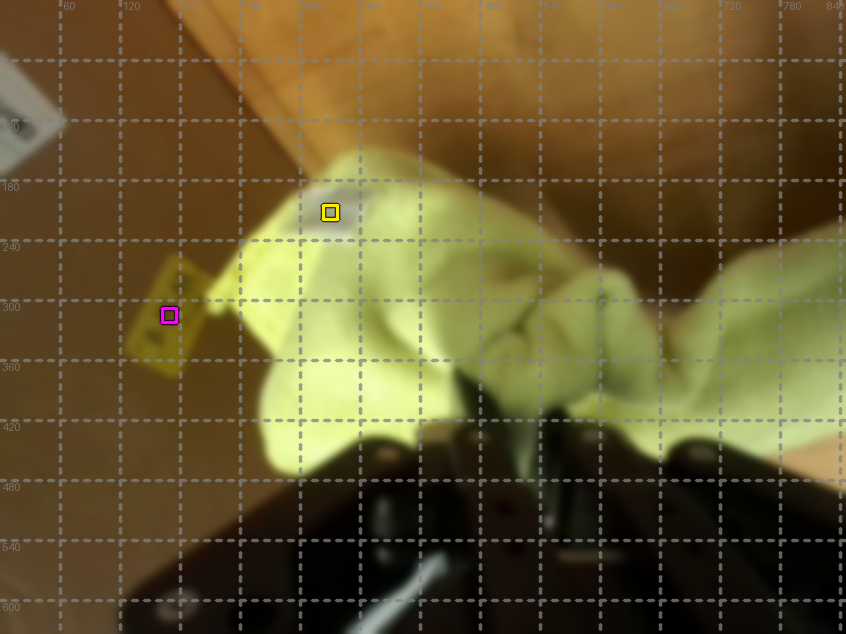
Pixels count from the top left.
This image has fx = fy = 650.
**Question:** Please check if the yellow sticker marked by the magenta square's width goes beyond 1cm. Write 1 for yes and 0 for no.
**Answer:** 1

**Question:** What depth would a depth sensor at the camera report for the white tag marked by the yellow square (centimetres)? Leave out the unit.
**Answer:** 17.8

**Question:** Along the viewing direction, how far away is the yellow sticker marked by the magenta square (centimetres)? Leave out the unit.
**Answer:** 25.5

